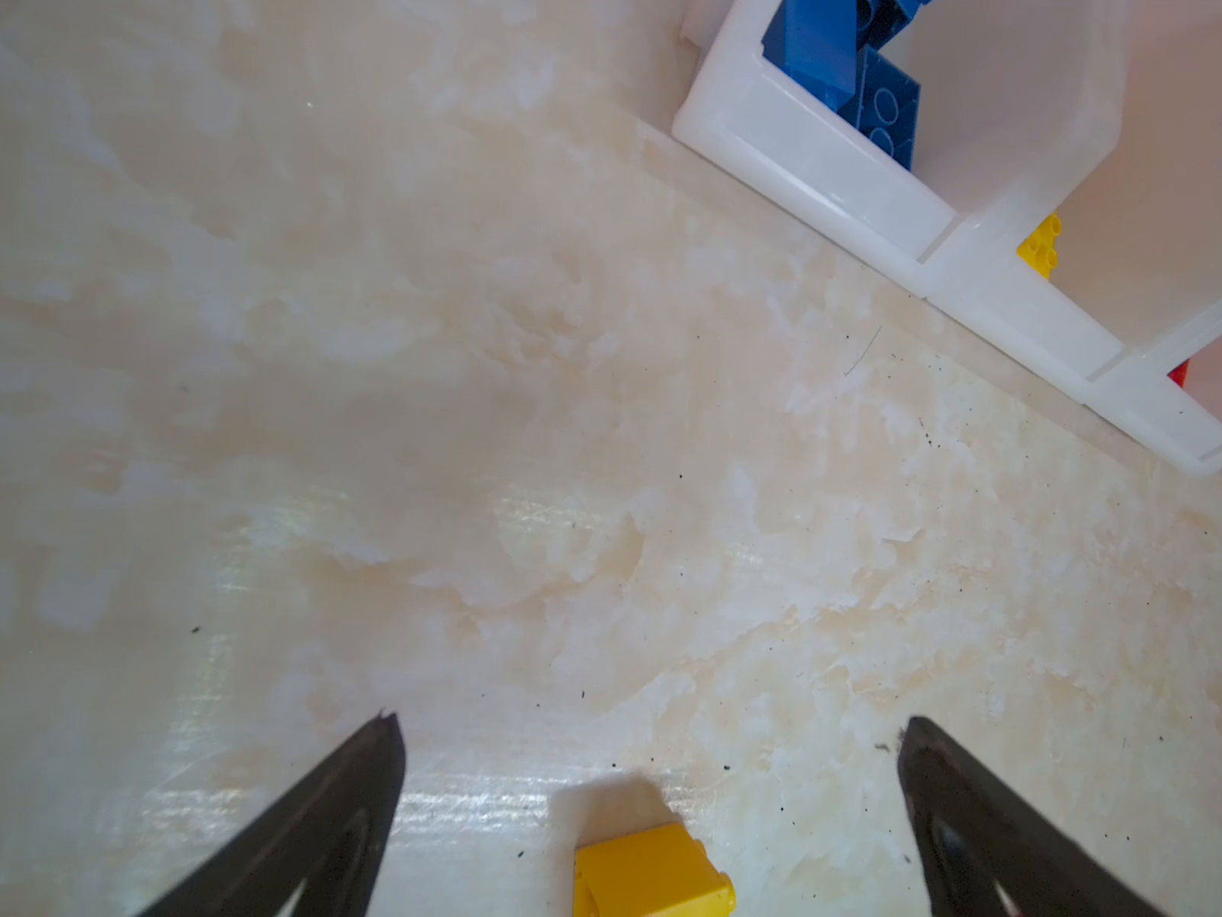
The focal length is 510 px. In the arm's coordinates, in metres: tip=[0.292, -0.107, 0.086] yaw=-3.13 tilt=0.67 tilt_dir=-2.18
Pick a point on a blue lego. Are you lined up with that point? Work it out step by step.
Blue lego: at (810, 31)
Spot straight below the gripper: (544, 633)
Error right in the image: about 0.079 m
Error up in the image: about 0.188 m
Image right, in the arm's axes = (cos(yaw), sin(yaw)) = (cos(-3.13), sin(-3.13)) = (-1.000, -0.012)
Image up, in the arm's axes = (-sin(yaw), cos(yaw)) = (0.012, -1.000)
Move = error right * image right + error up * image up = 0.079 * (-1.000, -0.012) + 0.188 * (0.012, -1.000) = (-0.077, -0.189) m
Target = tip + move = (0.292, -0.107) + (-0.077, -0.189) = (0.215, -0.296) m
Distance to move = sqrt((-0.077)^2 + (-0.189)^2) = 0.204 m
Lined up (within 0.02 m)? 0.204 >= 0.02, so no
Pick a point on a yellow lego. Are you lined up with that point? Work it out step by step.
Yellow lego: at (647, 873)
Spot straight below the gripper: (544, 633)
Error right in the image: about 0.029 m
Error up in the image: about -0.067 m
Image right, in the arm's axes = (cos(yaw), sin(yaw)) = (cos(-3.13), sin(-3.13)) = (-1.000, -0.012)
Image up, in the arm's axes = (-sin(yaw), cos(yaw)) = (0.012, -1.000)
Move = error right * image right + error up * image up = 0.029 * (-1.000, -0.012) + (-0.067) * (0.012, -1.000) = (-0.030, 0.067) m
Target = tip + move = (0.292, -0.107) + (-0.030, 0.067) = (0.262, -0.040) m
Distance to move = sqrt((-0.030)^2 + 0.067^2) = 0.073 m
Lined up (within 0.02 m)? 0.073 >= 0.02, so no
